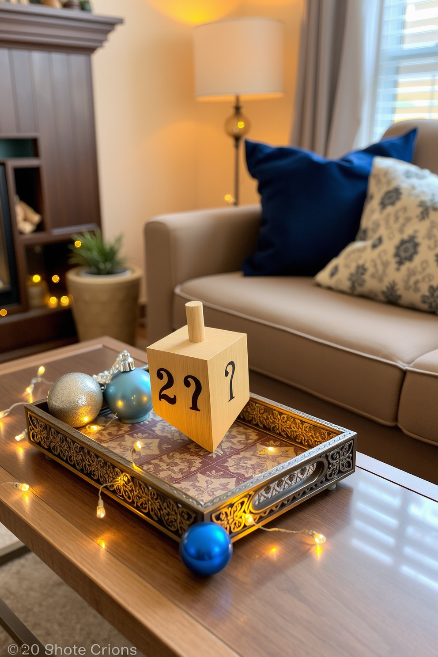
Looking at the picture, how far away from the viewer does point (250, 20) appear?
7.78ft

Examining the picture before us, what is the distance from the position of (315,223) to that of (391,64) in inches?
43.3

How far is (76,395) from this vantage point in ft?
3.02

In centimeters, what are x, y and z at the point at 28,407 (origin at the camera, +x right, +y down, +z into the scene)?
(-32, 13, 94)

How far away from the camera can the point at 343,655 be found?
55cm

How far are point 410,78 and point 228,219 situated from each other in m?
1.09

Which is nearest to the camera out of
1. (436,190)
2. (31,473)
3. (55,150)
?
(31,473)

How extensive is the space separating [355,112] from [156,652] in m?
2.32

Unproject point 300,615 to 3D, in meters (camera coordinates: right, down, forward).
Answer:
(0.09, 0.30, 0.60)

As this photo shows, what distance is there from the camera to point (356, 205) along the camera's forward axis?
1.80 m

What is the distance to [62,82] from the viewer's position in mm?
2297

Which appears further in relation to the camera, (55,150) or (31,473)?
(55,150)

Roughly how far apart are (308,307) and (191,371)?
31.3 inches

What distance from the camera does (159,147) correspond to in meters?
3.09

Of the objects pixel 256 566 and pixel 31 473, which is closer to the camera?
pixel 256 566

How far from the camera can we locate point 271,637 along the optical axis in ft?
1.86

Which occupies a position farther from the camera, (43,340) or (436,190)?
(43,340)

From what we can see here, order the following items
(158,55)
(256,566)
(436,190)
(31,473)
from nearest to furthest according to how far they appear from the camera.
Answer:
(256,566) < (31,473) < (436,190) < (158,55)

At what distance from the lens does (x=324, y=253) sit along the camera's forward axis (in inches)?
72.2

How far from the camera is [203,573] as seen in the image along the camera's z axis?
2.09ft

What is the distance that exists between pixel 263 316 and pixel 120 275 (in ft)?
3.32

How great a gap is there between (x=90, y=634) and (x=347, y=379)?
768mm

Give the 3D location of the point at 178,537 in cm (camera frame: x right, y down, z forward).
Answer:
(-5, 26, 70)
